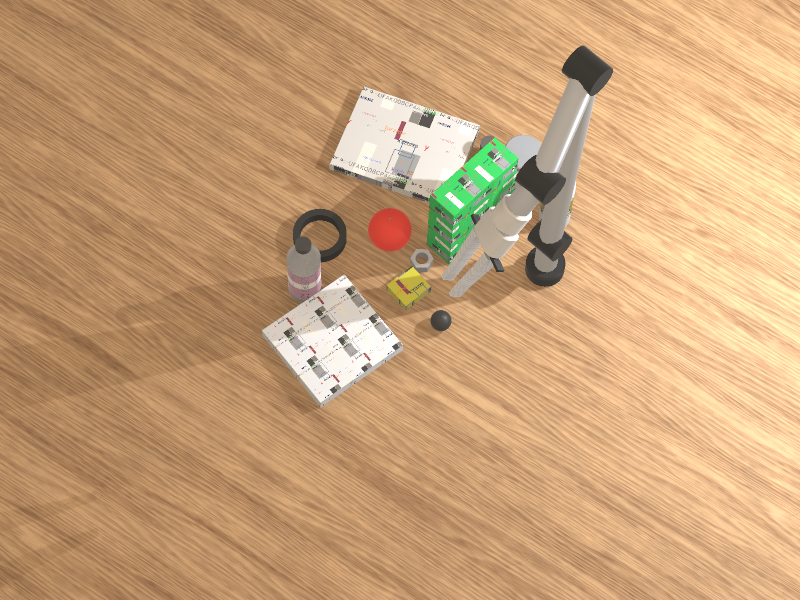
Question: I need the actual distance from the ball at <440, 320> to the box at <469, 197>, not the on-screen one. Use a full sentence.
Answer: A string stretched from the ball at <440, 320> to the box at <469, 197> would measure 0.25 m.

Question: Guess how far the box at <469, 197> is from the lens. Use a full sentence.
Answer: The estimated depth of the box at <469, 197> from the camera is 4.34 m.

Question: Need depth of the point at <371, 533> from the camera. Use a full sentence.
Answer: The point at <371, 533> is at a depth of 4.28 m.

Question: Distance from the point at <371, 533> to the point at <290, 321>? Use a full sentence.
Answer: A straight line from the point at <290, 321> to the point at <371, 533> would be 0.44 m long.

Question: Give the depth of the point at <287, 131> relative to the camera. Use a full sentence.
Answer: Seen from the camera, the point at <287, 131> lies at a depth of 4.62 m.

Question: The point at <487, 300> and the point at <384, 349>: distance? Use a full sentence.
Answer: Measured point to point, the point at <487, 300> and the point at <384, 349> are 0.23 m apart.

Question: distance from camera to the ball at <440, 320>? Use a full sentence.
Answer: The ball at <440, 320> has a depth from the camera of 4.42 m.

